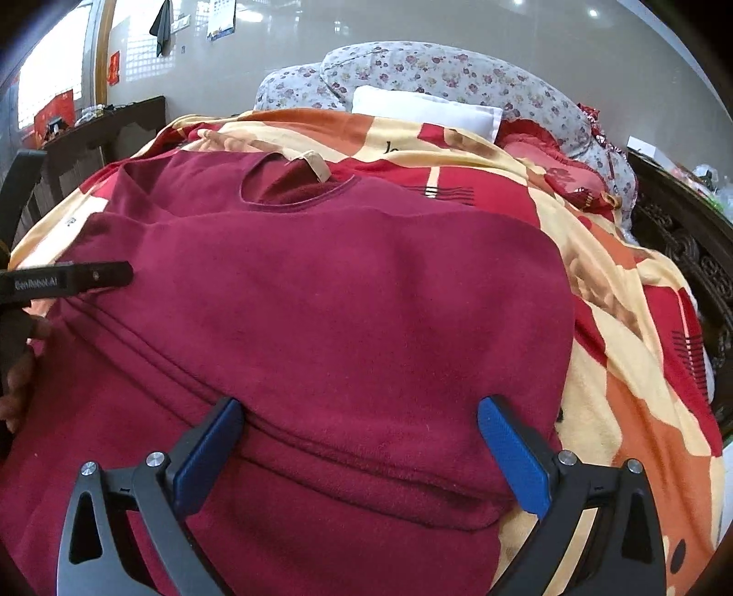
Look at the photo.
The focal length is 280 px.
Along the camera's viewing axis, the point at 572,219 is 27 cm out.
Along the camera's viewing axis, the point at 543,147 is 55 cm out.
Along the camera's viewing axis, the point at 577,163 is 51 cm out.
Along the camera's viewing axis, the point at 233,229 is 15 cm out.
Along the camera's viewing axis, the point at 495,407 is 9 cm out.
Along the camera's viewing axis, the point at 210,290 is 13 cm out.
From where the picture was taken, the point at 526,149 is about 56 cm away.
